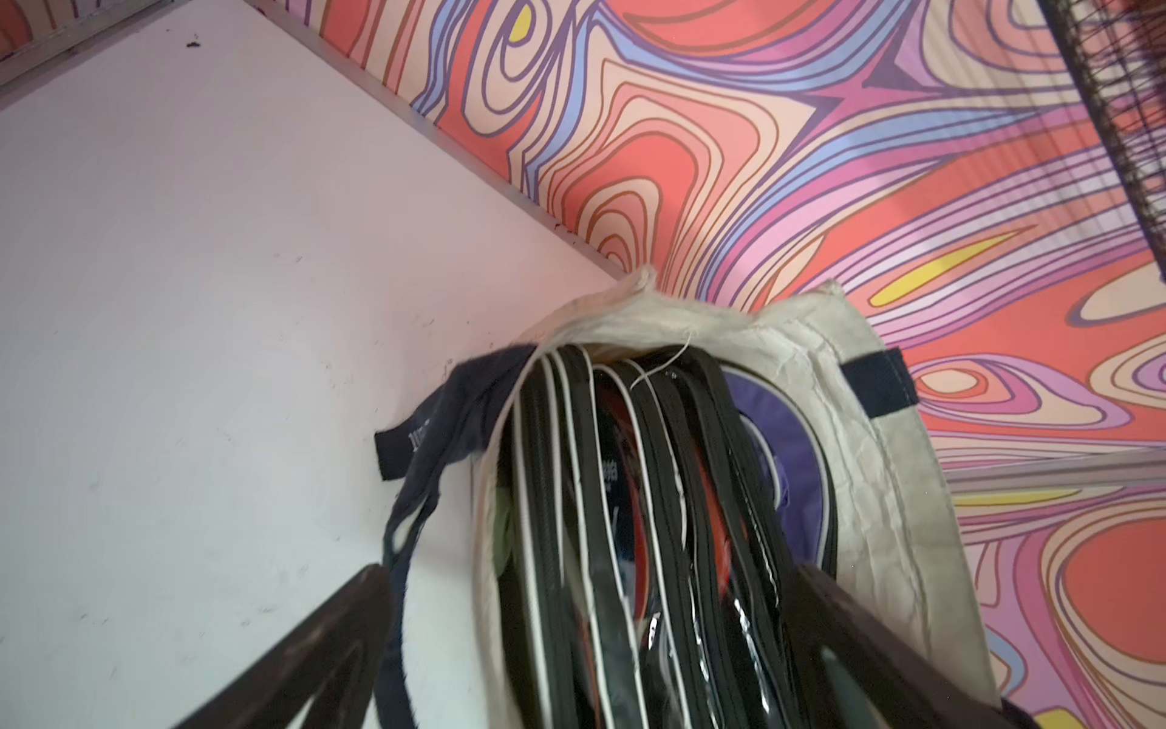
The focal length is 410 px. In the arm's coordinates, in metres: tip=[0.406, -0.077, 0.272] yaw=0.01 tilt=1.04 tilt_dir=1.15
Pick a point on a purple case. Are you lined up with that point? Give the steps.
Purple case: at (783, 455)
Where the gripper would land, going straight down: (374, 569)
Error right in the image ~ 0.231 m
Error up in the image ~ 0.071 m
Image right, in the arm's axes = (cos(yaw), sin(yaw)) = (cos(0.01), sin(0.01)) = (1.000, 0.010)
Image up, in the arm's axes = (-sin(yaw), cos(yaw)) = (-0.010, 1.000)
Move = error right * image right + error up * image up = 0.231 * (1.000, 0.010) + 0.071 * (-0.010, 1.000) = (0.230, 0.073) m
Goal = tip + move = (0.406, -0.077) + (0.230, 0.073) = (0.636, -0.004) m
Distance to move = sqrt(0.230**2 + 0.073**2) = 0.241 m
Lined up (within 0.02 m)? 0.241 >= 0.02, so no
